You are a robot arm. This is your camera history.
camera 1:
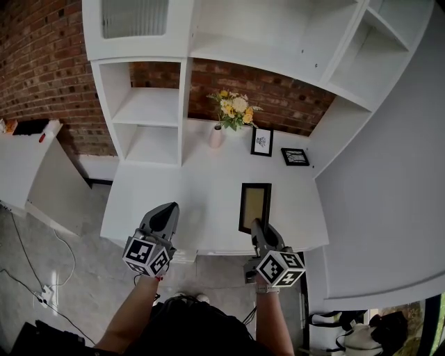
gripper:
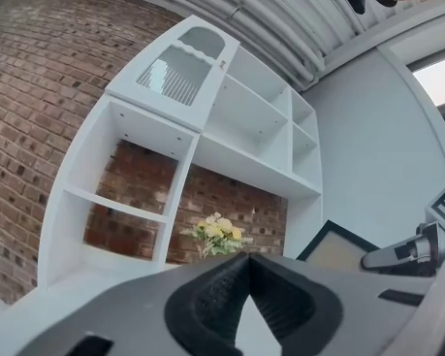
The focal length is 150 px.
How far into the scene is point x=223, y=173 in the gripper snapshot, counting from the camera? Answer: Around 26.7 inches
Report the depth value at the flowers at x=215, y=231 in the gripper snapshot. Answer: Around 19.6 inches
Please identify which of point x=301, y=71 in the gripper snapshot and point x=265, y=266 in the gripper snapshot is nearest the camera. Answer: Point x=265, y=266 in the gripper snapshot
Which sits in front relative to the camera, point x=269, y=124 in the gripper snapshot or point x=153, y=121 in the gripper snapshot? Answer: Point x=153, y=121 in the gripper snapshot
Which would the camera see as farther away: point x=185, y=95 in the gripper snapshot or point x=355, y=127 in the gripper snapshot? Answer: Point x=355, y=127 in the gripper snapshot
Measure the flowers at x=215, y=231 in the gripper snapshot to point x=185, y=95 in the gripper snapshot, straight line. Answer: Around 17.8 inches
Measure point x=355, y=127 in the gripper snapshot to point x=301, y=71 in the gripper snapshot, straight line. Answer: Around 29.6 inches
